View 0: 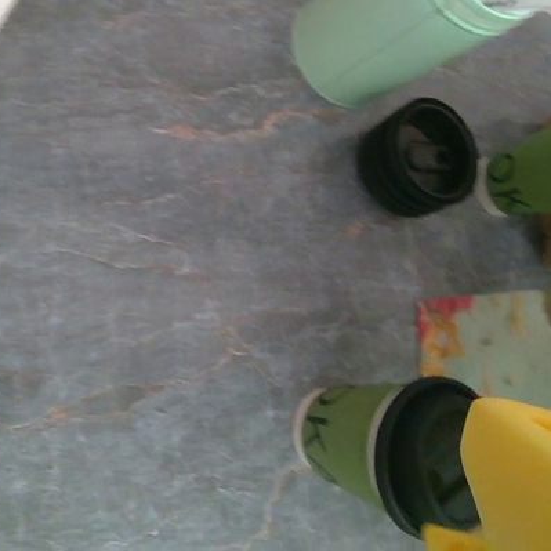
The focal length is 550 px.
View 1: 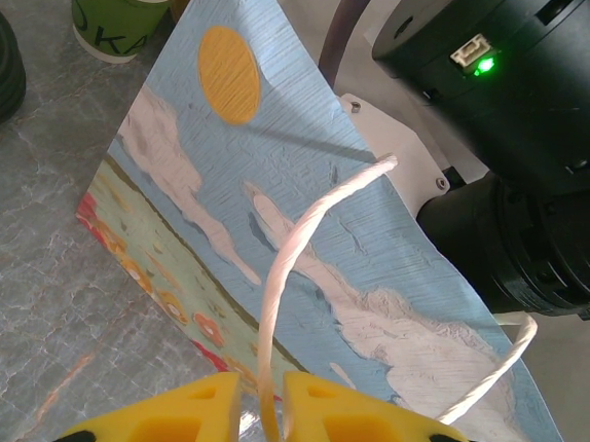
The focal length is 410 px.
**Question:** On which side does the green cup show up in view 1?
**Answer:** Left

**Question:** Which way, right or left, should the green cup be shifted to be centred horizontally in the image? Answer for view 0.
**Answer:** Left

